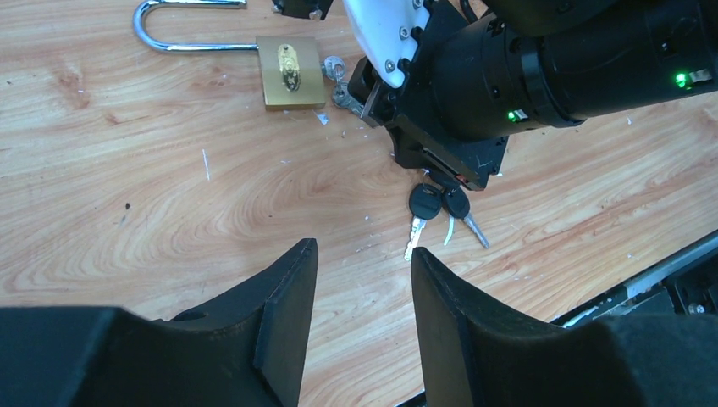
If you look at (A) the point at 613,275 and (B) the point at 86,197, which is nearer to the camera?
(B) the point at 86,197

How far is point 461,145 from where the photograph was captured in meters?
0.195

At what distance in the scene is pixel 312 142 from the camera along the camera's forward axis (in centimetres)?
28.4

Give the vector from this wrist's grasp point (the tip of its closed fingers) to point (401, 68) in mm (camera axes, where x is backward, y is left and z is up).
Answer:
(-24, -18, 84)

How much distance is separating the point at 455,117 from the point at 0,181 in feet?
0.889

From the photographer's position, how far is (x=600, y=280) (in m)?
0.346

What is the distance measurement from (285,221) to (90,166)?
131 mm

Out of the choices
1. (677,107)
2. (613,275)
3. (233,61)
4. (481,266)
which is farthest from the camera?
(677,107)

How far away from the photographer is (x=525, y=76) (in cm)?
14.3

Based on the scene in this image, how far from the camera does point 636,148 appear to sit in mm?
391

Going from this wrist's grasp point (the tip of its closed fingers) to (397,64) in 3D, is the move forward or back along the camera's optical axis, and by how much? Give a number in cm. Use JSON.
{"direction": "forward", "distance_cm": 2.4}

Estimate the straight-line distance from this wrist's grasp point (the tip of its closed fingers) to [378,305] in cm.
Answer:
14.0

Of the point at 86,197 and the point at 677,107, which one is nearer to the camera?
the point at 86,197

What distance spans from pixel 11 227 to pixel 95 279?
0.183ft

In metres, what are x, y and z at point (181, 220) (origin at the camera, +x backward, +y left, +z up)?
(-0.247, 0.125, -0.009)

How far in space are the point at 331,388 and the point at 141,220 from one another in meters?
0.173

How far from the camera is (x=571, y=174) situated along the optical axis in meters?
0.356

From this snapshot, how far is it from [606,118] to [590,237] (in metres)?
0.135

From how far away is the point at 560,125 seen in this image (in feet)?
0.508

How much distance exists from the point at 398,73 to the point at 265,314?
0.439 feet

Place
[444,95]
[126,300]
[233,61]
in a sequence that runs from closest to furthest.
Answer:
[444,95]
[126,300]
[233,61]

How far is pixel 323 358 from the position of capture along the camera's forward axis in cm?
25.9

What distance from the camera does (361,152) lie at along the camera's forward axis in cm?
29.4

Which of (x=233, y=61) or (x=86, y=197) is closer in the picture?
(x=86, y=197)

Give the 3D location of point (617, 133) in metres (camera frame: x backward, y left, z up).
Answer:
(-0.386, -0.269, 0.079)

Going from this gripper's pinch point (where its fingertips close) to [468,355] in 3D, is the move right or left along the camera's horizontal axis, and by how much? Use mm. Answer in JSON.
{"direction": "right", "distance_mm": 19}

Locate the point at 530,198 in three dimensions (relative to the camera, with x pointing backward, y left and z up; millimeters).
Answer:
(-337, -152, 8)
